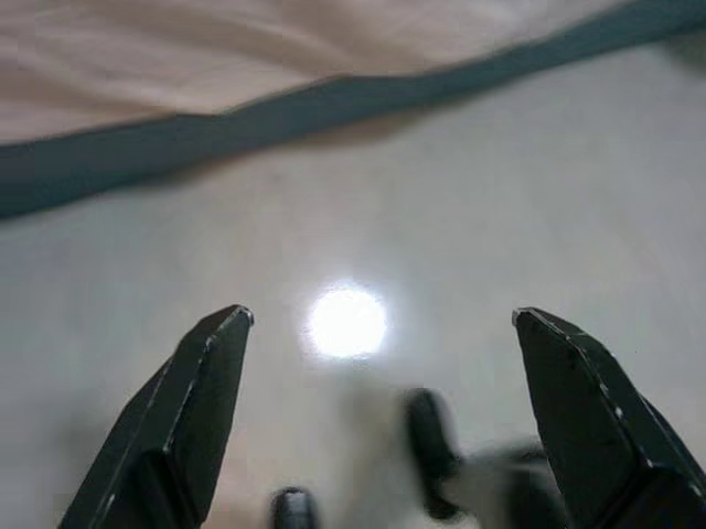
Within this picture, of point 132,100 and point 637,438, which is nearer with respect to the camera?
point 637,438

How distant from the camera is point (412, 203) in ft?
2.612

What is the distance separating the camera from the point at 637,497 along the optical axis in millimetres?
68

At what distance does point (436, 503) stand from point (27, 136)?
0.688 metres

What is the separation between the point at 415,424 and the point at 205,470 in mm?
631

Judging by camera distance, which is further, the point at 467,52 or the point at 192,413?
the point at 467,52

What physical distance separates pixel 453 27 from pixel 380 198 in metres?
0.320

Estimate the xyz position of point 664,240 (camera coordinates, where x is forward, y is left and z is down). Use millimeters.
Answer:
(851, -586, -34)

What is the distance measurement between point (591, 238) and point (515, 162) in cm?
19.9

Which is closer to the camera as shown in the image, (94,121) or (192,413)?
(192,413)

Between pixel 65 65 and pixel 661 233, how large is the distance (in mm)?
965

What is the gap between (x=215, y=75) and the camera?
1.584 ft

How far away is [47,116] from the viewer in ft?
1.534

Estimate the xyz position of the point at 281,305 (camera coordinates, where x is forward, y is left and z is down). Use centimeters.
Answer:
(69.8, 11.6, 7.2)

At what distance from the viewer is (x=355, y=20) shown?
1.575 ft

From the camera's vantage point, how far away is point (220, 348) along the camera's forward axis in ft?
0.292

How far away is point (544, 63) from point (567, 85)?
0.302ft

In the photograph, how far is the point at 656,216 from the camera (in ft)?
2.817

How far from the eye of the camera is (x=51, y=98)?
44.6 cm

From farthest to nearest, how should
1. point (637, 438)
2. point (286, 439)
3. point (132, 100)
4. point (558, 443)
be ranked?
point (286, 439)
point (132, 100)
point (558, 443)
point (637, 438)

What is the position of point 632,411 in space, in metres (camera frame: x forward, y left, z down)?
(0.072, -0.044, 0.025)

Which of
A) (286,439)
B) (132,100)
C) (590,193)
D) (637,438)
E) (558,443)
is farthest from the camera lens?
(590,193)

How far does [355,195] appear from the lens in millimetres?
784
